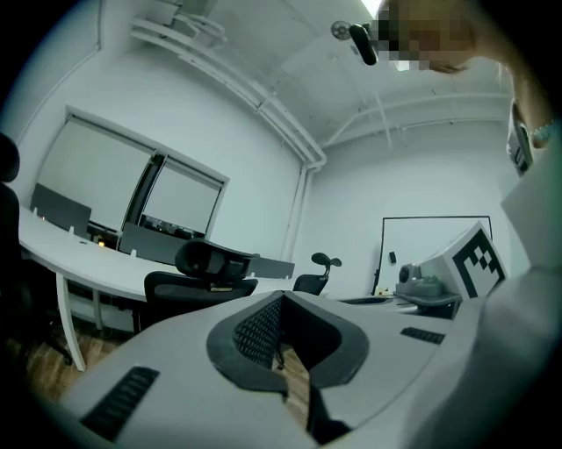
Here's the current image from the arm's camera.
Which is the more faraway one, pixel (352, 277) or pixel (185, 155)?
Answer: pixel (352, 277)
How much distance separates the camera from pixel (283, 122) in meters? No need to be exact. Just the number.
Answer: 1.6
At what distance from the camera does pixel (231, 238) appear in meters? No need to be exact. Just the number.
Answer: 1.4
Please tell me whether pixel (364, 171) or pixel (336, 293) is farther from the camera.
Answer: pixel (364, 171)
